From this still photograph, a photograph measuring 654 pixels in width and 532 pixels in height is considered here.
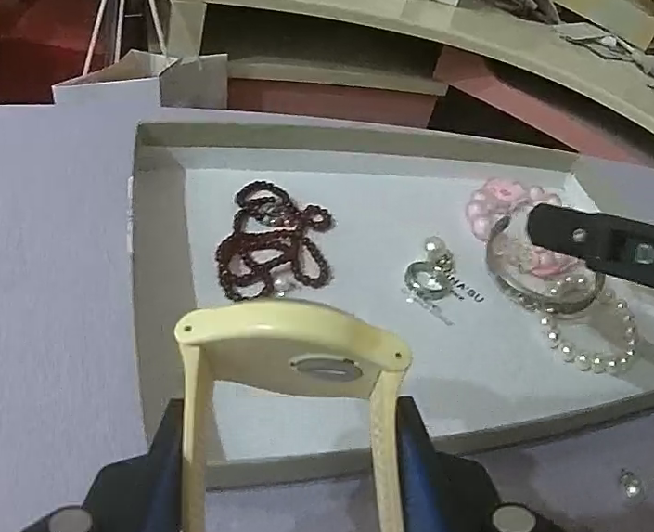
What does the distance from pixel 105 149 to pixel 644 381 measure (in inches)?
12.72

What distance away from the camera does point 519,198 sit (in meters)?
0.35

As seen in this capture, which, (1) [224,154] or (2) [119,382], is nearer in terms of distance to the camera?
(2) [119,382]

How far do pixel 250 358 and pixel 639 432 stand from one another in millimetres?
220

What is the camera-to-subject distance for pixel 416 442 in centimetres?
10.1

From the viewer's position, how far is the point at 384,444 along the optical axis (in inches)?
4.22

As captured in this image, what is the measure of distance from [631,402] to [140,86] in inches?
19.78

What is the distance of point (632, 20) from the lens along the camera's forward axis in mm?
849

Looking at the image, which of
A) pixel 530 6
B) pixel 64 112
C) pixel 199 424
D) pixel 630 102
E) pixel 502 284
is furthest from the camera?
pixel 530 6

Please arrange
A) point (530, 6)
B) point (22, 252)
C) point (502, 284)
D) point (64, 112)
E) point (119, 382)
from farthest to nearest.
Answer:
point (530, 6), point (64, 112), point (502, 284), point (22, 252), point (119, 382)

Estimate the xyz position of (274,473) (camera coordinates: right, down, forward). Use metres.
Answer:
(-0.017, 0.067, 0.176)

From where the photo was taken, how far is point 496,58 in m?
0.74

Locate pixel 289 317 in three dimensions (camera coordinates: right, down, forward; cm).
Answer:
(-0.7, 1.0, 10.8)

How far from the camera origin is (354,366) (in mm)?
113

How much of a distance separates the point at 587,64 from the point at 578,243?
26.20 inches

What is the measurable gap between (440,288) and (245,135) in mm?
132

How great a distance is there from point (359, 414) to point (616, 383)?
0.465 feet

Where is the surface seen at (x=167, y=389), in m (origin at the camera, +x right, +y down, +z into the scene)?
(-0.057, 0.044, 0.197)

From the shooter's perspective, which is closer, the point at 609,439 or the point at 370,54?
the point at 609,439

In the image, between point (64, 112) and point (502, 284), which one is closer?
point (502, 284)

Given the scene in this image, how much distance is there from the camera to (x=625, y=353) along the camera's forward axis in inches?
10.64

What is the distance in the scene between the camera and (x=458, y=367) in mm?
246

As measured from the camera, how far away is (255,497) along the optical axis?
7.20 inches
